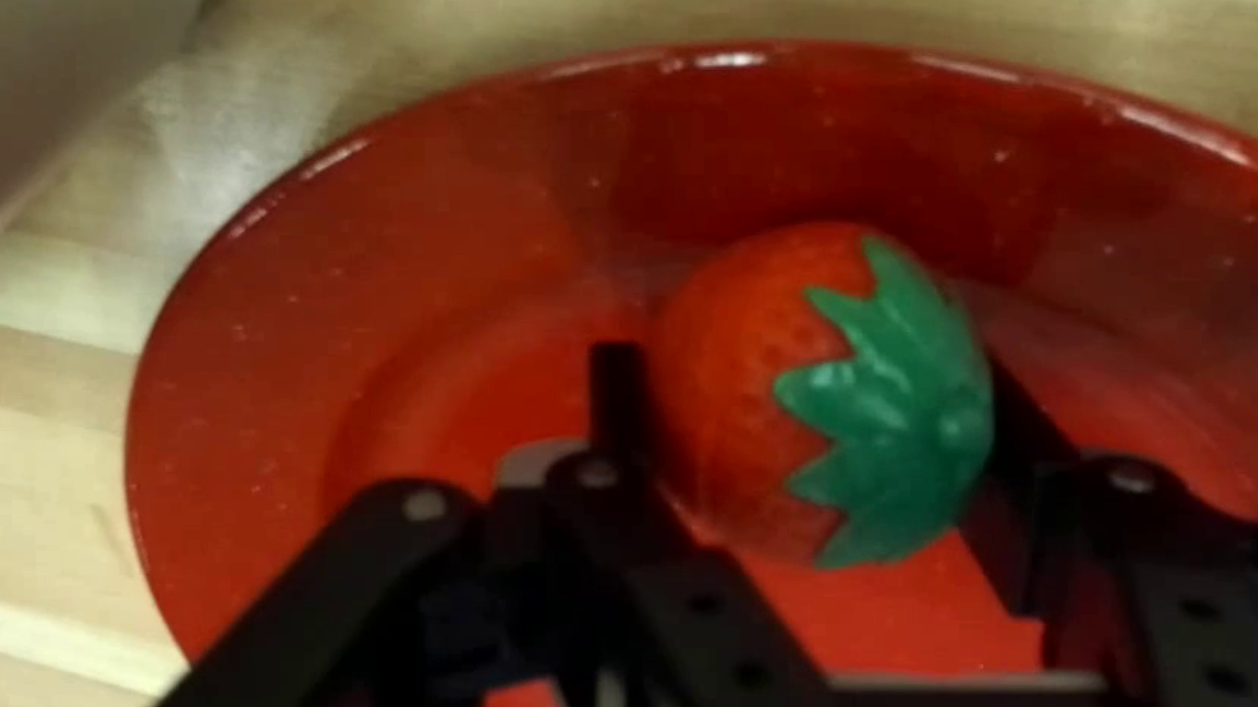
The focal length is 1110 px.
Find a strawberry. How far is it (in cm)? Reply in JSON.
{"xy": [739, 402], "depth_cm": 13.1}
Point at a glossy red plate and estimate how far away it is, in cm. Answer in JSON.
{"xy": [308, 279], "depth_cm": 16.8}
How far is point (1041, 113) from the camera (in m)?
0.13
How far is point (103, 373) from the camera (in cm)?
23.5
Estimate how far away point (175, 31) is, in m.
0.16
